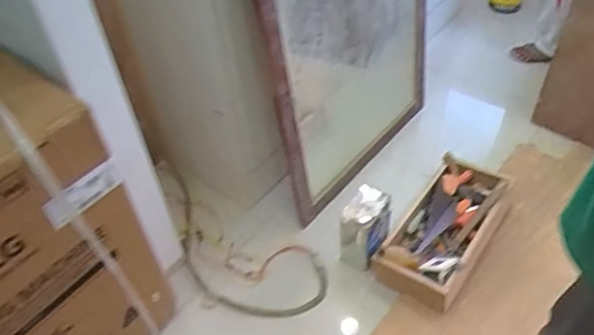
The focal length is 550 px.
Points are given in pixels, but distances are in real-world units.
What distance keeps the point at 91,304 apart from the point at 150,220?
0.452 m

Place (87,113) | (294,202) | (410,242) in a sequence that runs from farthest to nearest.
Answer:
1. (294,202)
2. (410,242)
3. (87,113)

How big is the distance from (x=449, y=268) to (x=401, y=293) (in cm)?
16.8

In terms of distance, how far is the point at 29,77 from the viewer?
3.606 ft

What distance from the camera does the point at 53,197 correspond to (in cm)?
110.1

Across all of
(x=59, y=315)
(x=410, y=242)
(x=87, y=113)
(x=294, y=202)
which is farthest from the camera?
(x=294, y=202)

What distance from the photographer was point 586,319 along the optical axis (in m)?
1.006

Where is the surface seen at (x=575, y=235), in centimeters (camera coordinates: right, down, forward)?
(49.3, 12.0, 97.2)

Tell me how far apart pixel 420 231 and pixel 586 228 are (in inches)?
33.68

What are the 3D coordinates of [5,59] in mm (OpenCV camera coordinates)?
(-596, -219, 1123)

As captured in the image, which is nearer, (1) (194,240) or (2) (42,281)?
(2) (42,281)

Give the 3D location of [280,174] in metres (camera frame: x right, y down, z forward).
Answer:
(-0.059, 0.026, 1.934)

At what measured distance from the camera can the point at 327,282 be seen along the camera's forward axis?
1722mm

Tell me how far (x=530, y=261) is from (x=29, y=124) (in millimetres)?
1468

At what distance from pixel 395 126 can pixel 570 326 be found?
4.009 feet

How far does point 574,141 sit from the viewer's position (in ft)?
7.176

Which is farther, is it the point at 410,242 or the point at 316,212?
the point at 316,212

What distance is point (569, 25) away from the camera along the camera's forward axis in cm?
190.8

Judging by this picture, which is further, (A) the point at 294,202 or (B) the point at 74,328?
(A) the point at 294,202

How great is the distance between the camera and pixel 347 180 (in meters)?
2.018

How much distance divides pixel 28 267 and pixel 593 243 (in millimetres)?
1087

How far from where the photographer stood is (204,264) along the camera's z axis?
5.730 feet

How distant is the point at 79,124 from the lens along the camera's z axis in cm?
109.9
